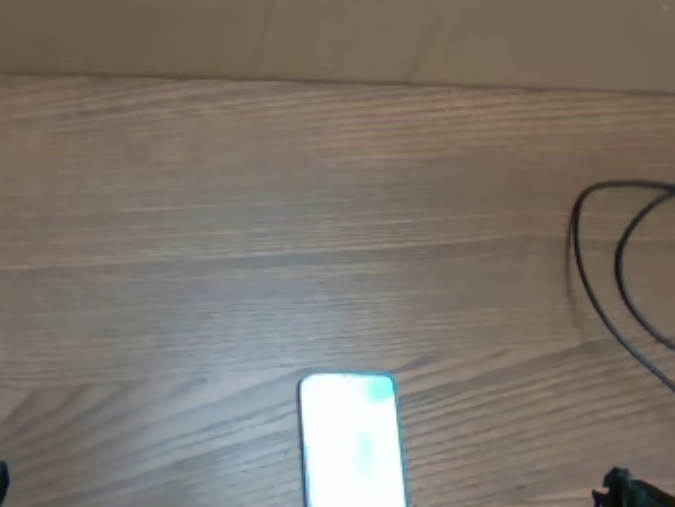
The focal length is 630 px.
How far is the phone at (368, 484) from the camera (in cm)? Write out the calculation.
Physical size: about 7.4 cm
Opposite edges: (306, 491), (405, 481)
Apparent size = sqrt((405 - 306)^2 + (491 - 481)^2) = 100 px
Distance from the camera = focal length * physical size / apparent size = 630 * 7.4 / 100 = 46.6 cm
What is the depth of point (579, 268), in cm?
57.0
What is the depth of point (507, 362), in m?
0.526
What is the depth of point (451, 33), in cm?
53.4
